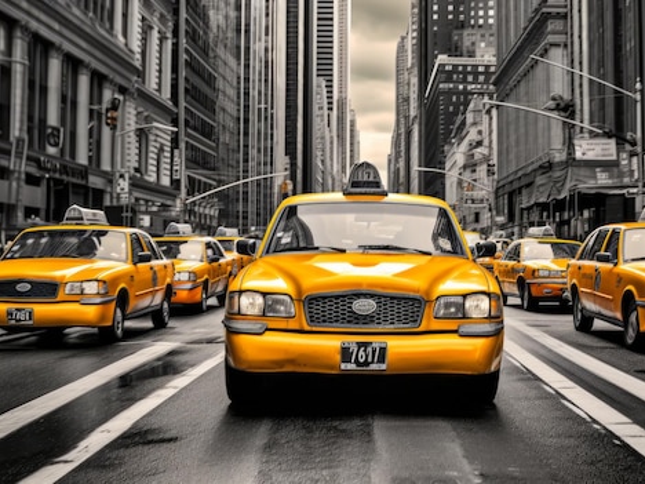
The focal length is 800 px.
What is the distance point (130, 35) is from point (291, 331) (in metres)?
56.3

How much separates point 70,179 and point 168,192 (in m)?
22.4

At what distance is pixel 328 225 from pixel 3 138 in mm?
35013

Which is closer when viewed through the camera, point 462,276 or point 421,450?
point 421,450

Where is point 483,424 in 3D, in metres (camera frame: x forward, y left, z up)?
(5.64, -1.14, -1.29)

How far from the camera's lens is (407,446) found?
4.92m

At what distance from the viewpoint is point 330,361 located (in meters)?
5.57

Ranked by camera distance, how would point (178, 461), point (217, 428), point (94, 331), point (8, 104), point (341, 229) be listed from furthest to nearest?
point (8, 104)
point (94, 331)
point (341, 229)
point (217, 428)
point (178, 461)

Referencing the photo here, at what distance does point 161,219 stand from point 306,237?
5898 cm

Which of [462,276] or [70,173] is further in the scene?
[70,173]

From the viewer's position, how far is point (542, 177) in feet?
148

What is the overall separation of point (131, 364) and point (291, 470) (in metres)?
4.94

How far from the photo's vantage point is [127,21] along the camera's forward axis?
57945 mm

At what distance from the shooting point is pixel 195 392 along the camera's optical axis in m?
7.07

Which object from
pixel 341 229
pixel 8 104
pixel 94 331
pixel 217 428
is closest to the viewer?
pixel 217 428

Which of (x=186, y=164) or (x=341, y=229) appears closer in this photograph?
(x=341, y=229)

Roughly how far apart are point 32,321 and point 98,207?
42384 millimetres

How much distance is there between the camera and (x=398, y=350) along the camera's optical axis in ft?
18.1

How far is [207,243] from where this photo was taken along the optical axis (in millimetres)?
18305

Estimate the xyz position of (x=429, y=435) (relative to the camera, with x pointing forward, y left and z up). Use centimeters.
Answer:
(525, -70, -127)

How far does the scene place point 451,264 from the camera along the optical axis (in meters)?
6.38

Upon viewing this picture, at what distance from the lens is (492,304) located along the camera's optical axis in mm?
5937

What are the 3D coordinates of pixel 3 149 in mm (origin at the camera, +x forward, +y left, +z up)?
(37739, 14627, 4240)
